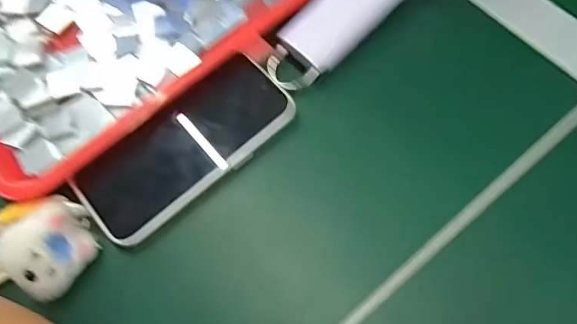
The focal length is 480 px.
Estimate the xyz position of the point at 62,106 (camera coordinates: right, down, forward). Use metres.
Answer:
(-0.159, -0.039, 0.335)

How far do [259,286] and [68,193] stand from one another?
5.61 inches

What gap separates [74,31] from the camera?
36.5 cm

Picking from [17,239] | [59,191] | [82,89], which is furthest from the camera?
[82,89]

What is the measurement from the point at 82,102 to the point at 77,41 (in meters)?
0.060

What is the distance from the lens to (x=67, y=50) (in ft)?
1.185

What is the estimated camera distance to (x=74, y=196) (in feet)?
1.025

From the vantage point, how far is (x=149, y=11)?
36.5 centimetres

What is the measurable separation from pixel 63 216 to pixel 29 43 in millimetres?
159

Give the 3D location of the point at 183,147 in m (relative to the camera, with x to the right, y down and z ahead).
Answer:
(-0.071, -0.010, 0.322)

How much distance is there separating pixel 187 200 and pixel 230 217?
0.034 m

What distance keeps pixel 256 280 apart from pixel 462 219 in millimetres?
144

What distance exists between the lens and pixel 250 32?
13.54 inches

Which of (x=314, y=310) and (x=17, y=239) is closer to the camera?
(x=17, y=239)

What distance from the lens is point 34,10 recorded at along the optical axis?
0.376m

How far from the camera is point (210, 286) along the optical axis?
32.2cm

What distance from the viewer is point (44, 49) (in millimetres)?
358

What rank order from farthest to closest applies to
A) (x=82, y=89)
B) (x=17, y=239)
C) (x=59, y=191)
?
(x=82, y=89), (x=59, y=191), (x=17, y=239)

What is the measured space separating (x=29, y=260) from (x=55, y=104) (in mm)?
117

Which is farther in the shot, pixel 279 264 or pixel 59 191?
pixel 279 264

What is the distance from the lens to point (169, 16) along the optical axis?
0.362 meters

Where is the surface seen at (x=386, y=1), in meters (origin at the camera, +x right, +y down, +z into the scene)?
(0.069, -0.113, 0.336)

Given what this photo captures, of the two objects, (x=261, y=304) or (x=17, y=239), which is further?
(x=261, y=304)
